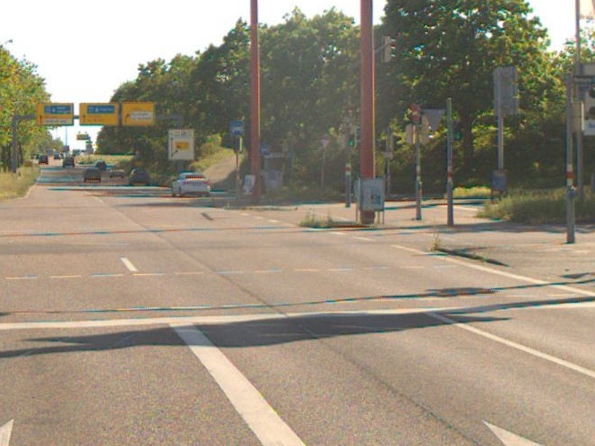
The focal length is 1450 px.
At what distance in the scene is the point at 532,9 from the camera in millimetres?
79579

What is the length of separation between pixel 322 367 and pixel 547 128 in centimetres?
7234

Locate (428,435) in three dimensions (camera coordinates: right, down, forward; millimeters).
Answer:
(771, 1210, 8897)

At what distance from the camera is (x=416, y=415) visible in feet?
31.4

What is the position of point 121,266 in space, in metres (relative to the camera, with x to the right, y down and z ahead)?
(-2.86, 0.68, 23.53)

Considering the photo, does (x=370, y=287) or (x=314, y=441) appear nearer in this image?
(x=314, y=441)

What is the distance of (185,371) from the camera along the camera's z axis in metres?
11.2

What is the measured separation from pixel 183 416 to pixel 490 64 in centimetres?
7050

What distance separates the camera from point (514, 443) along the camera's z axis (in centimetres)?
863

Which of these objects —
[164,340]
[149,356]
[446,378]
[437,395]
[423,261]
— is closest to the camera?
[437,395]

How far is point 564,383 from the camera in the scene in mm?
11087

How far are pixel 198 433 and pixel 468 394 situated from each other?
2619mm

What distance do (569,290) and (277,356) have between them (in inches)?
337

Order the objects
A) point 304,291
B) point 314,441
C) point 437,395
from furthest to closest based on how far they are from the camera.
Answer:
point 304,291, point 437,395, point 314,441

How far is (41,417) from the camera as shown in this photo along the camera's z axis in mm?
8887

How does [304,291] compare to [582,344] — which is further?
[304,291]

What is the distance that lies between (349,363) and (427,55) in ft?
212

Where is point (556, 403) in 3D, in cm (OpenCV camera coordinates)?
(172, 116, 1015)

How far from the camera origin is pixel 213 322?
1482cm

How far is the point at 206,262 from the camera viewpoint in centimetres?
2472

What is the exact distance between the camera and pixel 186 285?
790 inches

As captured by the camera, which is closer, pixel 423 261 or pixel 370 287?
pixel 370 287

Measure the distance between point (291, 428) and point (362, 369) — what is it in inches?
108
